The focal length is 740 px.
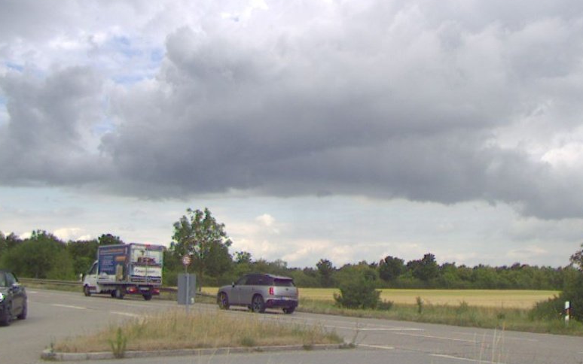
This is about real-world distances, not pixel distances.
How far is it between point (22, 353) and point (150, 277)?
100 ft

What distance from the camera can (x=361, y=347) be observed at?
527 inches

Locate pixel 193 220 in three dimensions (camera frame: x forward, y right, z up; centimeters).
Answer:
(5653, -733, -289)

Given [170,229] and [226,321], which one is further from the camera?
[170,229]

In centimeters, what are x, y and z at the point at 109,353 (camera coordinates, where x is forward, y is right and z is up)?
(1192, -295, -269)

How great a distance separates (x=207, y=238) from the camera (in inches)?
2169

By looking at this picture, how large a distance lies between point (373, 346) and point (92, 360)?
5.31 meters

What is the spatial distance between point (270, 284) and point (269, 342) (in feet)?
56.0

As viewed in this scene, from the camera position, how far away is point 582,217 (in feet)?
97.5

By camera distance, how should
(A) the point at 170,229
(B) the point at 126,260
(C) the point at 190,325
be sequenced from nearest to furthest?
1. (C) the point at 190,325
2. (B) the point at 126,260
3. (A) the point at 170,229

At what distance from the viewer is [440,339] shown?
16.0 m

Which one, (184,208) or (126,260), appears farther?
(184,208)

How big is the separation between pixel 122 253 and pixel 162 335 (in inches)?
1205

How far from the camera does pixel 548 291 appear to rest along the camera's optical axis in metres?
33.1

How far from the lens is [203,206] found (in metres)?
56.9

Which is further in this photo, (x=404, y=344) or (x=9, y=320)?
(x=9, y=320)

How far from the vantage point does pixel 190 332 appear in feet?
44.1

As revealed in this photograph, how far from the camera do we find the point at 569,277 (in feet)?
106

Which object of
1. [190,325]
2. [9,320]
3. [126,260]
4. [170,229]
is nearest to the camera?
[190,325]

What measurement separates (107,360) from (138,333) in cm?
209

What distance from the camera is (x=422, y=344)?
47.4ft

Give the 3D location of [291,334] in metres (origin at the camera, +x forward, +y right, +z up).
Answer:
(14.19, 0.01, -2.85)

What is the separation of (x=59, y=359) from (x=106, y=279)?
3472 cm
